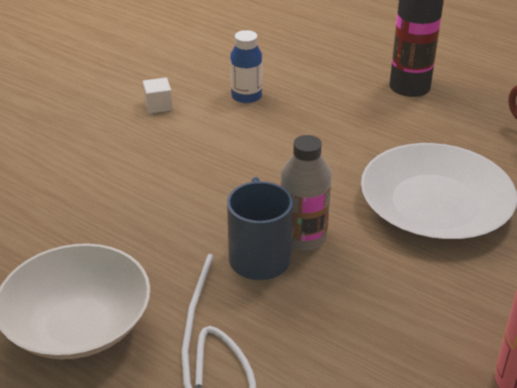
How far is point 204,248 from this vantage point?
94.0 cm

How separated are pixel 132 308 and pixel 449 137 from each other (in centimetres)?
50.3

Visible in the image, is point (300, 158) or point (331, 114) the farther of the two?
point (331, 114)

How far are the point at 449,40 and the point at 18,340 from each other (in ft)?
2.754

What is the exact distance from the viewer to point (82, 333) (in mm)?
836

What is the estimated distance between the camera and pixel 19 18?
1.379 metres

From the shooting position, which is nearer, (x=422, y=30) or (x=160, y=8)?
(x=422, y=30)

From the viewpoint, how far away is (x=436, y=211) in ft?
3.231

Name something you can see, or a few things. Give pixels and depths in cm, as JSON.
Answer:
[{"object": "mug", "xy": [259, 239], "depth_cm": 86.4}, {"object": "bottle", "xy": [308, 192], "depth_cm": 88.5}]

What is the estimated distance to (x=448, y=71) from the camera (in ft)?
4.085

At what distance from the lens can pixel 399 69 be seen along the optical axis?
1173mm

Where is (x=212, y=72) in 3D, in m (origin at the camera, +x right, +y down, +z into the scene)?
(-0.069, -0.182, 1.244)

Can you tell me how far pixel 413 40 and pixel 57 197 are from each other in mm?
518

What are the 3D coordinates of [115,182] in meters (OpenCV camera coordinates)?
(-0.178, -0.015, 1.035)

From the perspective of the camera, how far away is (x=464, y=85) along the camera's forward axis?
1215mm

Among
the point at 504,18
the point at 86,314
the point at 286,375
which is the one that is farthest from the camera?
the point at 504,18

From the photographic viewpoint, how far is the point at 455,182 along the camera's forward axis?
1028mm

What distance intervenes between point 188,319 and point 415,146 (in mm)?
389
